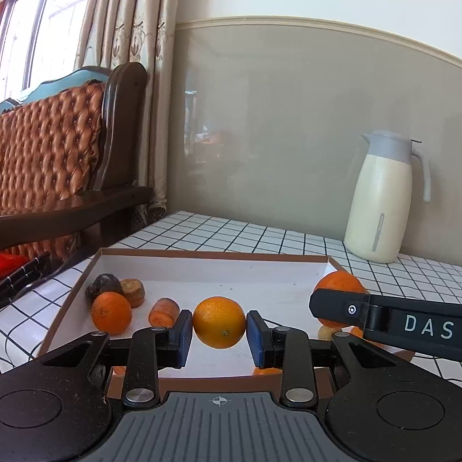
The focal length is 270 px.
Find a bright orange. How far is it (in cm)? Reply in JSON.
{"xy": [219, 322], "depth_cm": 13.9}
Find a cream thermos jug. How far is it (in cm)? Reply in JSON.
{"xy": [382, 200], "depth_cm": 45.3}
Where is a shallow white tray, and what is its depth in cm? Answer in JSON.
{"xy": [184, 271], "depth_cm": 35.7}
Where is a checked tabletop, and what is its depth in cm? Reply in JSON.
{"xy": [420, 277], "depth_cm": 44.4}
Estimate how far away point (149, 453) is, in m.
0.041
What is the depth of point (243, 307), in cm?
32.1
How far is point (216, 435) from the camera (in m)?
0.048
